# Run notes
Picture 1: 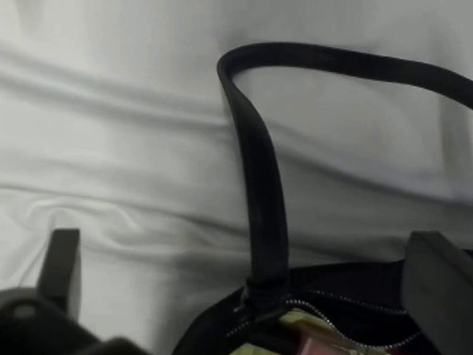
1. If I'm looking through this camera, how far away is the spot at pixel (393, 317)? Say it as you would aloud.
Thirteen inches
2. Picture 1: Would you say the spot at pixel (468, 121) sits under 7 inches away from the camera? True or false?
False
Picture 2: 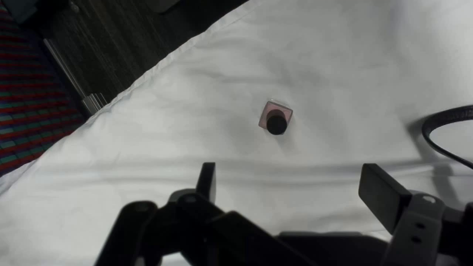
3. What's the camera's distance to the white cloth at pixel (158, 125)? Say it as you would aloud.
Thirteen inches
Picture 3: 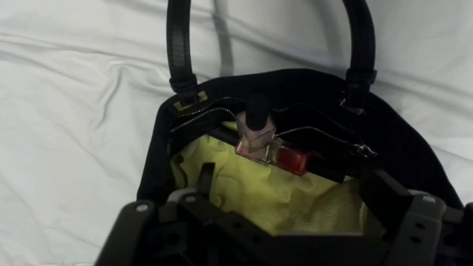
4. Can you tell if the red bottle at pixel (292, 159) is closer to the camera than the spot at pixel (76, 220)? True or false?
True
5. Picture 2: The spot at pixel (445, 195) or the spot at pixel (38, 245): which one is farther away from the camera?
The spot at pixel (38, 245)
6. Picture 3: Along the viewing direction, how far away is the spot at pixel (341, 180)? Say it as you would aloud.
Eleven inches
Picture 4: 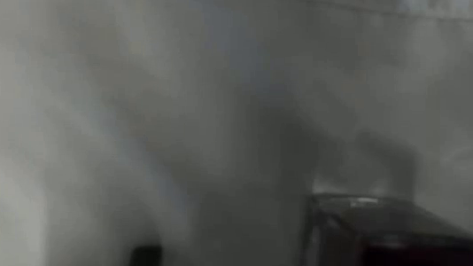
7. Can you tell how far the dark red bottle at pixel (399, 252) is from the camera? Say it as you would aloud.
Five inches
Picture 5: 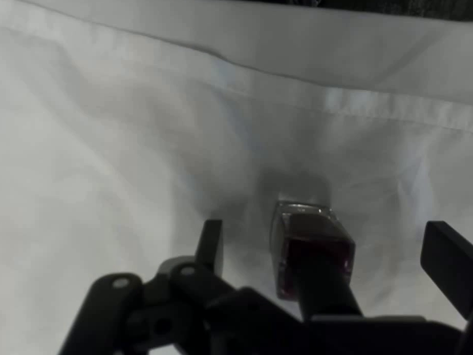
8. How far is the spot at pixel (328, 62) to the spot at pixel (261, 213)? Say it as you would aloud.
Three inches
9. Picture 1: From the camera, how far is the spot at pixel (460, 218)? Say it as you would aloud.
Sixteen inches
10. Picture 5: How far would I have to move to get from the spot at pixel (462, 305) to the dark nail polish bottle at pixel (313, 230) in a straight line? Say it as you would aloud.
Two inches
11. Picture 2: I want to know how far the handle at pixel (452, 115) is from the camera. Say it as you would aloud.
Eleven inches
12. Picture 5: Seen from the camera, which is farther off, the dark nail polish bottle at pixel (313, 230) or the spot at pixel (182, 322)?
The dark nail polish bottle at pixel (313, 230)
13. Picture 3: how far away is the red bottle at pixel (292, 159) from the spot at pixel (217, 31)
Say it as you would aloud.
Seven inches
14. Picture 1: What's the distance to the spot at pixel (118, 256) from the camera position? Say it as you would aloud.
Sixteen inches
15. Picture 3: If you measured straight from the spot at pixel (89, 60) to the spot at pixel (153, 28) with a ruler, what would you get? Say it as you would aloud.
Four inches
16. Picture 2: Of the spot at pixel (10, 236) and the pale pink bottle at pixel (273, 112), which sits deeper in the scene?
The spot at pixel (10, 236)
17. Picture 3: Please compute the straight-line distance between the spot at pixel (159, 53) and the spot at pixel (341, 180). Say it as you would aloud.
Ten inches
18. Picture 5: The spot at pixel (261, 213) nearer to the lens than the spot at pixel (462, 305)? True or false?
False
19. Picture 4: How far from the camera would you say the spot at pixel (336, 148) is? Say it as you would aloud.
Six inches
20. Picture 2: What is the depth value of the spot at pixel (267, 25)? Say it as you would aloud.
Eleven inches
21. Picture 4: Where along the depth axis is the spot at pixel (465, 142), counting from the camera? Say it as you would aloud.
Six inches
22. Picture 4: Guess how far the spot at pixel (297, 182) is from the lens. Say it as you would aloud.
Six inches
